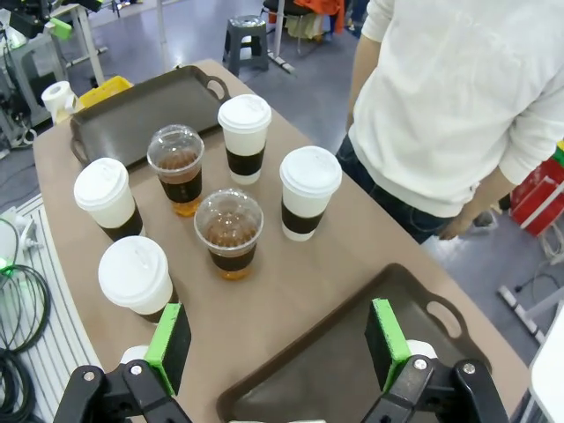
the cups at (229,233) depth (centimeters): 39.9
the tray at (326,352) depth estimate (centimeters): 46.4
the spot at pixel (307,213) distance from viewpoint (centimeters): 48.5
